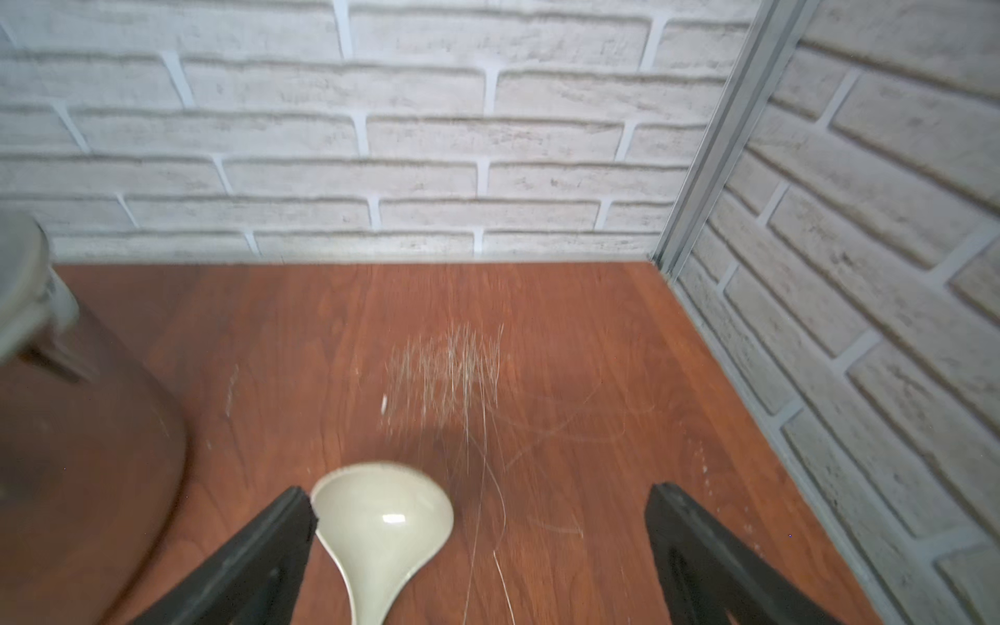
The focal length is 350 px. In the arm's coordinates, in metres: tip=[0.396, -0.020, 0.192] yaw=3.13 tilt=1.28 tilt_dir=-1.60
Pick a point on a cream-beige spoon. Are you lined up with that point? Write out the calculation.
Cream-beige spoon: pixel (383, 509)
Where the gripper would land if it went straight down: (474, 617)
Gap right in the image ≈ -0.063 m
Gap up in the image ≈ 0.050 m
Image right, in the arm's axes = (cos(yaw), sin(yaw)) = (cos(3.13), sin(3.13)) = (-1.000, 0.012)
Image up, in the arm's axes = (-sin(yaw), cos(yaw)) = (-0.012, -1.000)
Move = gap right · image right + gap up · image up = -0.063 · (-1.000, 0.012) + 0.050 · (-0.012, -1.000) = (0.062, -0.051) m
Goal = tip + move = (0.396, -0.020) + (0.062, -0.051) = (0.458, -0.071) m
Distance to move = √(0.062² + (-0.051)²) = 0.080 m
Lined up (within 0.02 m)? 0.080 ≥ 0.02, so no
